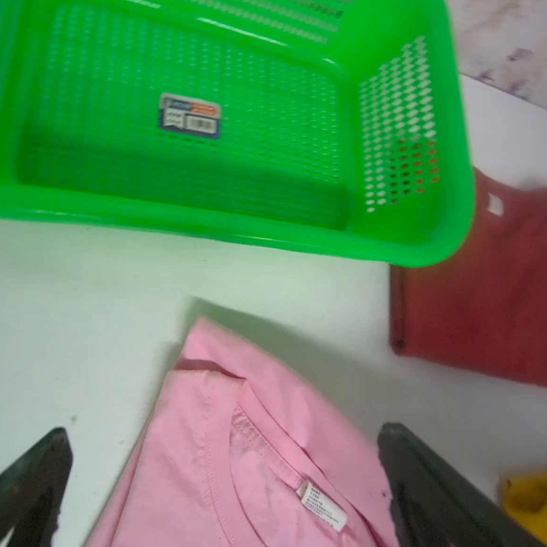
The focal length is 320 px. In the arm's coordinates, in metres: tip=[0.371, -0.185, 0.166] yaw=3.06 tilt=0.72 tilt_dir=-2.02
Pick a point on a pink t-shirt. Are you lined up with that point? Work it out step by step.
Pink t-shirt: pixel (236, 472)
Going straight down, the gripper lands at: (169, 374)
Error right in the picture: about 0.051 m
Error up in the picture: about -0.067 m
Picture right, in the arm's axes = (cos(yaw), sin(yaw)) = (cos(3.06), sin(3.06)) = (-0.997, 0.082)
Picture up, in the arm's axes = (-sin(yaw), cos(yaw)) = (-0.082, -0.997)
Move = error right * picture right + error up * picture up = 0.051 * (-0.997, 0.082) + (-0.067) * (-0.082, -0.997) = (-0.045, 0.071) m
New position = tip + move = (0.371, -0.185) + (-0.045, 0.071) = (0.326, -0.114) m
Distance to move = sqrt((-0.045)^2 + 0.071^2) = 0.084 m
Lined up (within 0.02 m)? 0.084 >= 0.02, so no
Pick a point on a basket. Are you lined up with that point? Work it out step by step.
Basket: pixel (174, 221)
Going straight down, the gripper lands at: (169, 374)
Error right in the picture: about -0.010 m
Error up in the picture: about 0.084 m
Picture right, in the arm's axes = (cos(yaw), sin(yaw)) = (cos(3.06), sin(3.06)) = (-0.997, 0.082)
Picture up, in the arm's axes = (-sin(yaw), cos(yaw)) = (-0.082, -0.997)
Move = error right * picture right + error up * picture up = -0.010 * (-0.997, 0.082) + 0.084 * (-0.082, -0.997) = (0.003, -0.085) m
New position = tip + move = (0.371, -0.185) + (0.003, -0.085) = (0.374, -0.270) m
Distance to move = sqrt(0.003^2 + (-0.085)^2) = 0.085 m
Lined up (within 0.02 m)? 0.085 >= 0.02, so no
